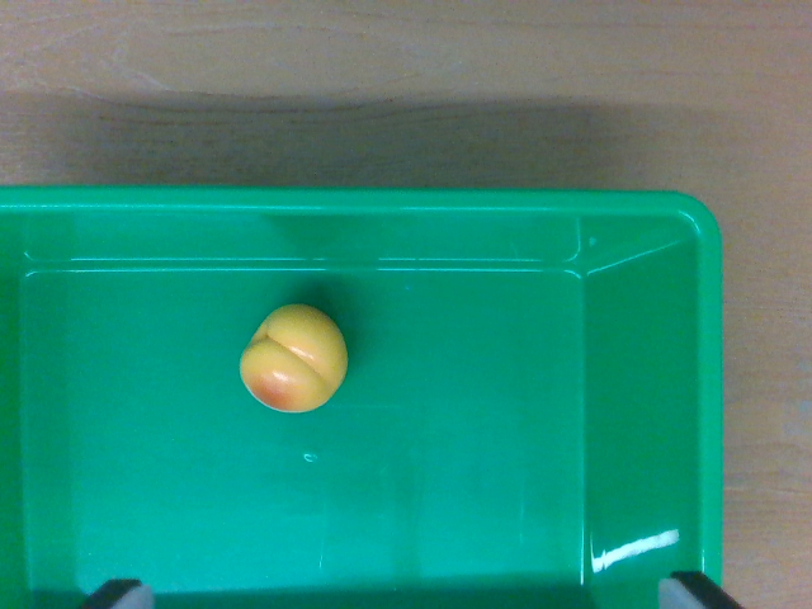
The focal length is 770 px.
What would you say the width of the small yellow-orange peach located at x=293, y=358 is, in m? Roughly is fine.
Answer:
0.06 metres
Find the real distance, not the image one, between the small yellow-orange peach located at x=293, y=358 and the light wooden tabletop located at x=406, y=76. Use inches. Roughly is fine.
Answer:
7 inches
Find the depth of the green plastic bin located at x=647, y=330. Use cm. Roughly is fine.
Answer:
41 centimetres
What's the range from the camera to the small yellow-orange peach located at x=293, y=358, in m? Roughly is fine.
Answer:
0.43 metres
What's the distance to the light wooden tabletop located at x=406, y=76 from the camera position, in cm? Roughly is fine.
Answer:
48 centimetres
